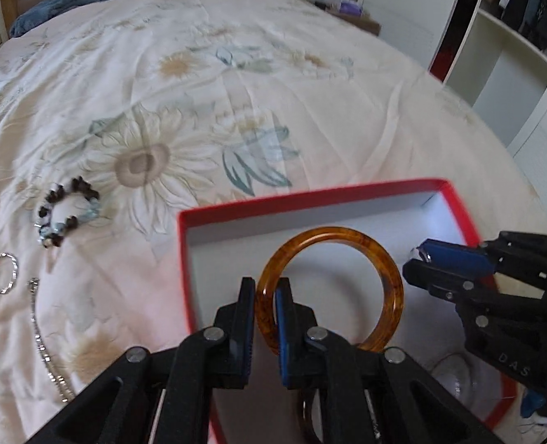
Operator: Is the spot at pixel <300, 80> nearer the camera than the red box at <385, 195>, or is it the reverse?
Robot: the red box at <385, 195>
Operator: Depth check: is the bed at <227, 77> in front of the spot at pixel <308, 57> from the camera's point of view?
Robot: yes
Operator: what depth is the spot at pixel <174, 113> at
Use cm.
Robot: 22.1 centimetres
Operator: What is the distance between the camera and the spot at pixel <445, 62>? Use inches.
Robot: 36.9 inches
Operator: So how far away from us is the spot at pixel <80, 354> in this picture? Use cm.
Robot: 10.9 centimetres
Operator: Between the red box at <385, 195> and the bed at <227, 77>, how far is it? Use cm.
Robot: 23.1 centimetres
